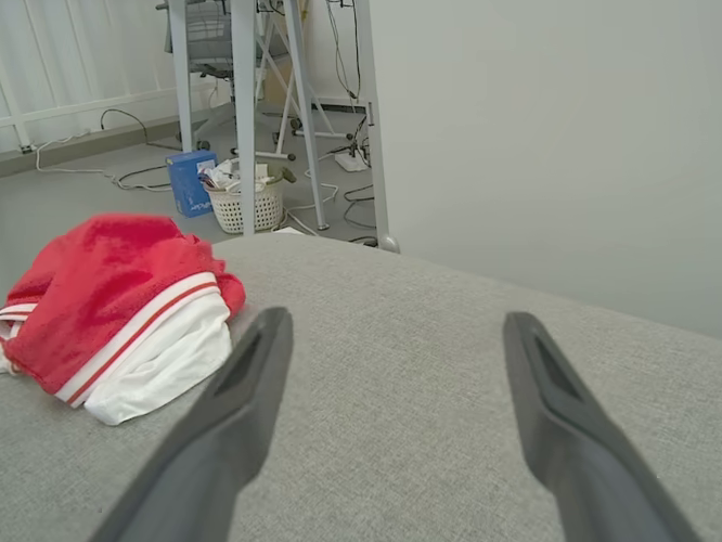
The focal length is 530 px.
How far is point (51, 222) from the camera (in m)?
1.898
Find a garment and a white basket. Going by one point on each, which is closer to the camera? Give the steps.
Garment: at (106, 325), depth ≈ 35.3 cm
White basket: at (222, 198), depth ≈ 163.5 cm
Compare the depths: 35.3 < 163.5
Answer: garment
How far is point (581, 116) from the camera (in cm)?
57.9
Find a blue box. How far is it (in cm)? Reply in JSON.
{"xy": [189, 163], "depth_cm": 177.2}
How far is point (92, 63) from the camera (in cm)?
276.0
